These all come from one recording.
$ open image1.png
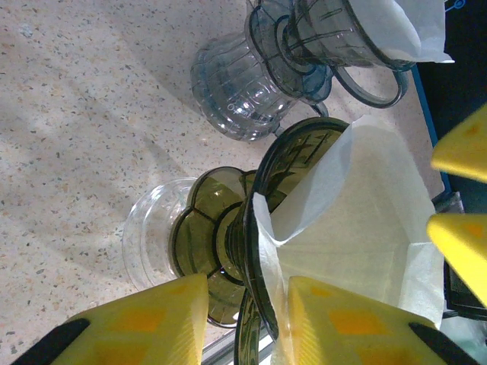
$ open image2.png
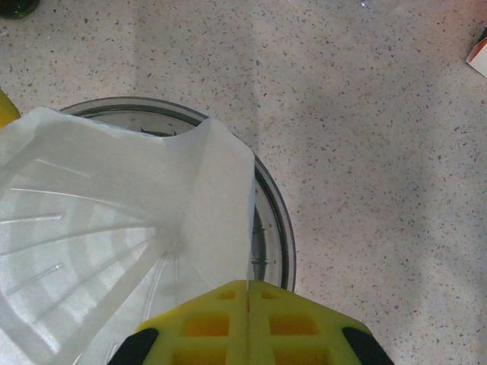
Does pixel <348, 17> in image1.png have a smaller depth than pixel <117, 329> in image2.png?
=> no
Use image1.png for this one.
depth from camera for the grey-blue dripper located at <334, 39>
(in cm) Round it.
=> 18 cm
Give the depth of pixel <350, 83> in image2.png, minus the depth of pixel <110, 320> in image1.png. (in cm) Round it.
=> 21 cm
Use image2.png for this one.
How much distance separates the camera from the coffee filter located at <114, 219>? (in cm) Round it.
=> 10 cm
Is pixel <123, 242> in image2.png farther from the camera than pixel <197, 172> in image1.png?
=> no
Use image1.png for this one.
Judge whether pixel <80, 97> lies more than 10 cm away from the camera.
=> yes
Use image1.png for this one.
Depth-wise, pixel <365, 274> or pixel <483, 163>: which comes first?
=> pixel <483, 163>
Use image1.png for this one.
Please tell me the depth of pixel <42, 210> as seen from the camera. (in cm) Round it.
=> 20 cm
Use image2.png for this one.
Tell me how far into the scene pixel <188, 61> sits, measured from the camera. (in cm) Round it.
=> 26 cm
